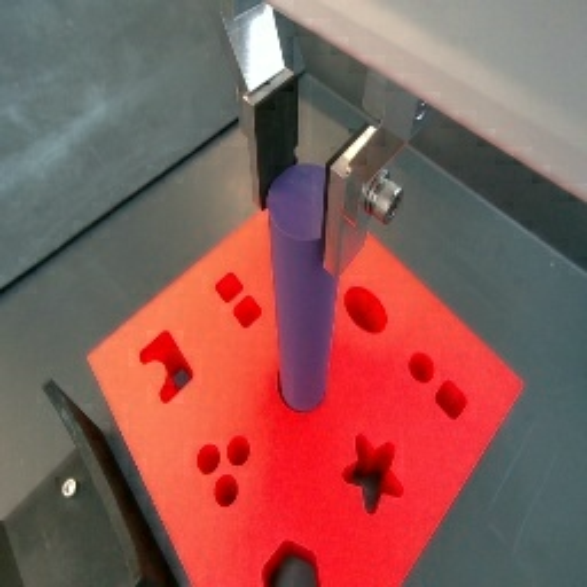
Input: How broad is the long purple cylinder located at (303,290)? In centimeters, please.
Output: roughly 2.6 cm
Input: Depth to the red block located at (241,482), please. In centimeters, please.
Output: roughly 22.3 cm
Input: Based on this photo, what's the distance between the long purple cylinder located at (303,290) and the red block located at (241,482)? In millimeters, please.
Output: roughly 119 mm
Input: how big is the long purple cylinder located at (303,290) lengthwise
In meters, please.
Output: roughly 0.128 m
